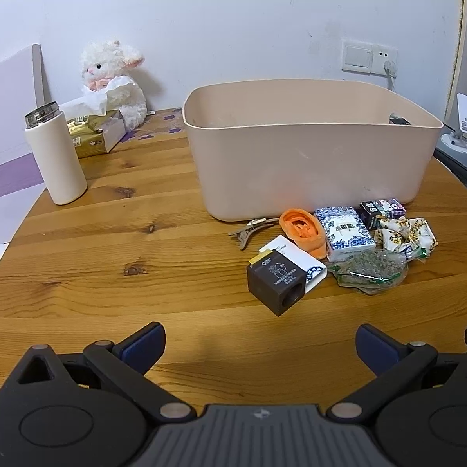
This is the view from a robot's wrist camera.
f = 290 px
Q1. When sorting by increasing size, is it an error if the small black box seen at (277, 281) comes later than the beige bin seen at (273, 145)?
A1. yes

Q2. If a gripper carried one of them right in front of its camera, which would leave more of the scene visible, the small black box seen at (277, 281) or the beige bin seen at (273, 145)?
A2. the small black box

